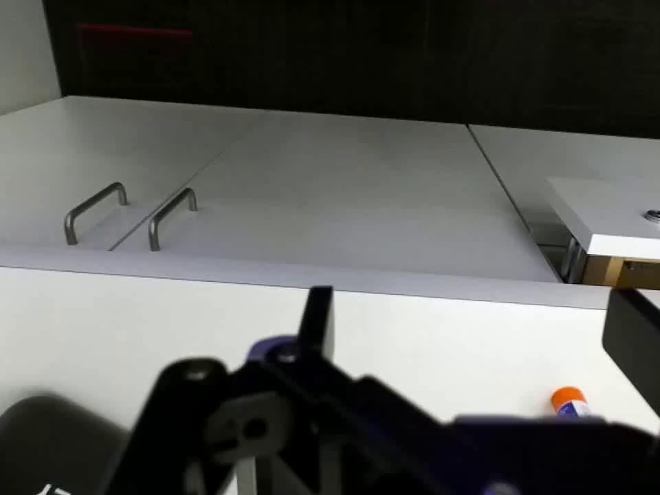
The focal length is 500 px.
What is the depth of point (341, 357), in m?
0.421
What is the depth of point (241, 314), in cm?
40.3
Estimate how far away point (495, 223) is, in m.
0.570
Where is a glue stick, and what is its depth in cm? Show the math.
Position in the image: (568, 399)
Edge pixels: (551, 402), (586, 402)
Apparent size = 586 − 551 = 35 px
Physical size ≈ 2.8 cm
Depth = focal length × physical size / apparent size = 500 × 2.8 / 35 = 40.0 cm
